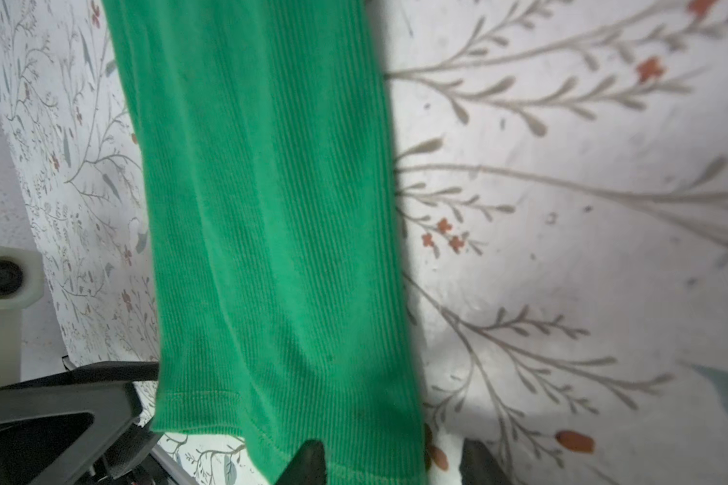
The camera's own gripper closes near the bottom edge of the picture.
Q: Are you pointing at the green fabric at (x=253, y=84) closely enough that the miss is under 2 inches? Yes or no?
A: No
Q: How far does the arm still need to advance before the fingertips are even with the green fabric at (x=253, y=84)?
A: 6.3 centimetres or so.
